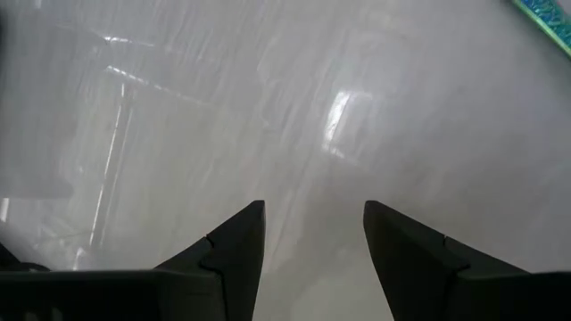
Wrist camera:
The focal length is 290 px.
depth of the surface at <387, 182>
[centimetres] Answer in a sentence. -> Looking through the camera, the surface at <387, 182> is about 12.7 cm away.
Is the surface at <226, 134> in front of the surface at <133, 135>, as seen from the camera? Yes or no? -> yes
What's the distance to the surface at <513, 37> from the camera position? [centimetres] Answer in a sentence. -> The z-distance from the camera to the surface at <513, 37> is 10.8 cm.
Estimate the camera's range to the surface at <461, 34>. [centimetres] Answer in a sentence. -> The camera is separated from the surface at <461, 34> by 11.5 cm.
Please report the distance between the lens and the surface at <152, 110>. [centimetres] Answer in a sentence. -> The depth at the surface at <152, 110> is 17.7 cm.
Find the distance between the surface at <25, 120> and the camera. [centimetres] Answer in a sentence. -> The surface at <25, 120> lies at roughly 22.7 cm from the camera.
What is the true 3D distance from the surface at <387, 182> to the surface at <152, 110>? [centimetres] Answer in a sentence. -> A string stretched from the surface at <387, 182> to the surface at <152, 110> would measure 14.3 cm.
